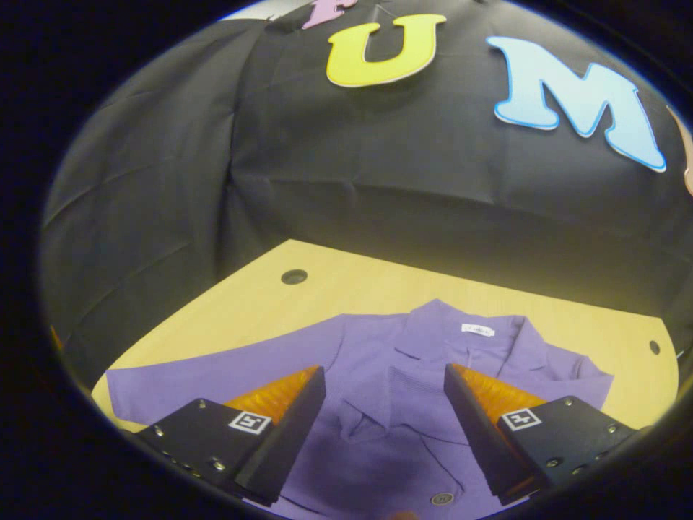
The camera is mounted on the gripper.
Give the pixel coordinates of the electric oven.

I can't tell, because I don't see any electric oven.

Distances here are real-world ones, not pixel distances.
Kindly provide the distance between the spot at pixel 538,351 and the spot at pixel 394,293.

26.4 cm

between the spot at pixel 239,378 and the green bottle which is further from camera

I don't see the green bottle anywhere in the frame.

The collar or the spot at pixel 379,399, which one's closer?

The spot at pixel 379,399

